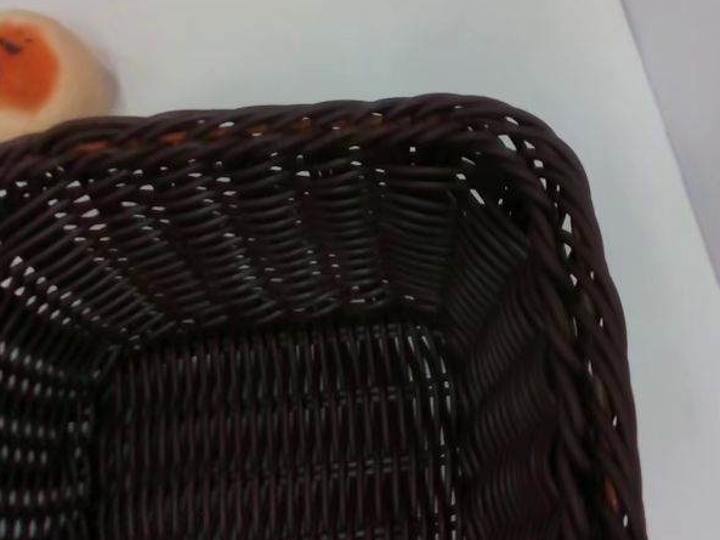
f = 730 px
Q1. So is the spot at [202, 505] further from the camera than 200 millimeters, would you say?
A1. yep

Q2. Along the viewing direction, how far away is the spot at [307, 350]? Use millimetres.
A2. 323

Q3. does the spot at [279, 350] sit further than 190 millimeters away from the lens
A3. yep

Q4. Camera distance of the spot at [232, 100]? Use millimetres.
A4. 357

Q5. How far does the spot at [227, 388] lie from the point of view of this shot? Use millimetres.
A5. 319

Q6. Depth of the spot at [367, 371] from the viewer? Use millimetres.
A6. 319

